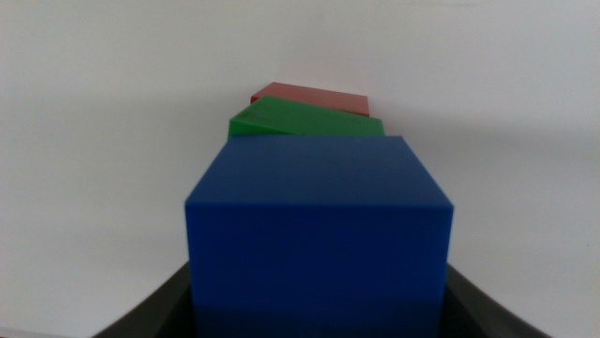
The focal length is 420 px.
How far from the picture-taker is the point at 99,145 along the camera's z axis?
24.3 cm

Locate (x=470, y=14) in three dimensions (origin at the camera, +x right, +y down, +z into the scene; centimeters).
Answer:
(8.6, -7.6, 20.8)

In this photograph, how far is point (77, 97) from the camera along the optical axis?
0.770 ft

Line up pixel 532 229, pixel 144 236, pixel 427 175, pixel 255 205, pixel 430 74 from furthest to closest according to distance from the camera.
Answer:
pixel 144 236 > pixel 532 229 > pixel 430 74 > pixel 427 175 > pixel 255 205

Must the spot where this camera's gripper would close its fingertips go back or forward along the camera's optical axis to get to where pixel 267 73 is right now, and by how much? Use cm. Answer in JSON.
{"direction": "forward", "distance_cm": 10.4}

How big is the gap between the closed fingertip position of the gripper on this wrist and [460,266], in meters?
0.156

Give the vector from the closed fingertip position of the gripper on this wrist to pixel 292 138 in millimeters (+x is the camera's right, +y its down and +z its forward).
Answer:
(-8, -42, 12)

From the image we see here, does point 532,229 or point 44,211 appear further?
point 44,211

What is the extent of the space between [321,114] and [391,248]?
97mm

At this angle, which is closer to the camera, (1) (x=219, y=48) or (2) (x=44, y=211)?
(1) (x=219, y=48)

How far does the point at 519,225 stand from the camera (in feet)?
0.781

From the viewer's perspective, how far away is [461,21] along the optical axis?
20.9cm

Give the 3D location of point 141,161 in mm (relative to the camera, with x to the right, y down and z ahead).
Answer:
(-88, -6, 244)

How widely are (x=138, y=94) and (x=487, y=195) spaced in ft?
0.654

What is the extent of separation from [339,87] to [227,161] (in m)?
0.129

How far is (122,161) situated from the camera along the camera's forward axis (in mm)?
245

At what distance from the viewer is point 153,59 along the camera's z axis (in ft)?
0.740

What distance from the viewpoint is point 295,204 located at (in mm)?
81

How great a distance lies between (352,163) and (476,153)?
0.480 feet

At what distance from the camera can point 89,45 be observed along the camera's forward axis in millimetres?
226

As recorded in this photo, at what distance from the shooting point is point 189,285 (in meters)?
0.095

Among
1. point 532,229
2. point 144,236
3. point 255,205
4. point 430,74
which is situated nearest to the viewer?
point 255,205

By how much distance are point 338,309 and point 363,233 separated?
0.059 ft

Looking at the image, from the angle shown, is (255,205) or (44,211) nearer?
(255,205)

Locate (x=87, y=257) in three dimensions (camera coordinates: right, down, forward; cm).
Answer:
(-12.9, 5.4, 26.6)

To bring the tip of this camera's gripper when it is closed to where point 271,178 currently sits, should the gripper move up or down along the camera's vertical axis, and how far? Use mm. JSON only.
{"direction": "up", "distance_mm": 30}

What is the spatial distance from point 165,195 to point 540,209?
0.212m
